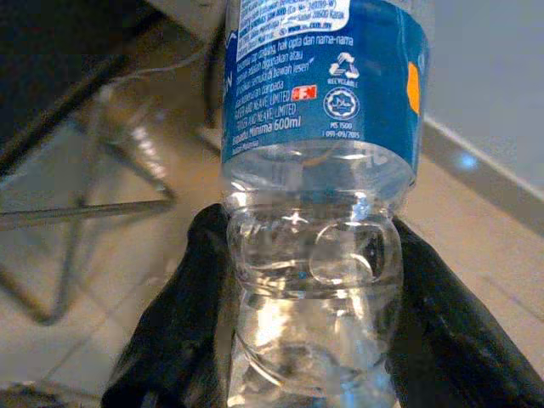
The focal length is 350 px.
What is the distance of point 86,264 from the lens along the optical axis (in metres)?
0.73

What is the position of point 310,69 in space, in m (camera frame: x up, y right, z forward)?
(0.026, 0.008, 0.068)

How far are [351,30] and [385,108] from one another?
0.66 inches

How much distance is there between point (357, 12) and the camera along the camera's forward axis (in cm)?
6.8

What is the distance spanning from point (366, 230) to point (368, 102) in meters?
0.03

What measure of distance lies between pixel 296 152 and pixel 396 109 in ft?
0.08

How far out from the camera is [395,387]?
0.08 m

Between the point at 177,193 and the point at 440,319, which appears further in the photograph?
the point at 177,193

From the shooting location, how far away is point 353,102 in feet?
0.22

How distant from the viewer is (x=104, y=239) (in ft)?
2.48

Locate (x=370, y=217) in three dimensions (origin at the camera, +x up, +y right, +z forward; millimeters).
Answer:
(-4, 21, 74)

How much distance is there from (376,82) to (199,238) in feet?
0.16

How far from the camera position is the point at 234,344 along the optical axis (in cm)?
8.1

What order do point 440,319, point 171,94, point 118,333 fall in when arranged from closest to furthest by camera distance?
point 440,319 < point 118,333 < point 171,94

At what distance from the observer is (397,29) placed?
0.232 feet

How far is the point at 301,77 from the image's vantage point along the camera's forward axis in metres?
0.07

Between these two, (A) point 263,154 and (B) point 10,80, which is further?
(B) point 10,80

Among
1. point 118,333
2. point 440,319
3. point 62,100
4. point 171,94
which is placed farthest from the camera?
point 171,94

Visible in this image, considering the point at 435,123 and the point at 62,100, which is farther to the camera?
the point at 435,123

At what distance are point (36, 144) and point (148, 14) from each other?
614mm

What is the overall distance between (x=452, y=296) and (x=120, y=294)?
2.494 ft

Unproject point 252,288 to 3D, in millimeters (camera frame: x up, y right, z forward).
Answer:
(-20, -4, 77)

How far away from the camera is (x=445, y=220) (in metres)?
0.79
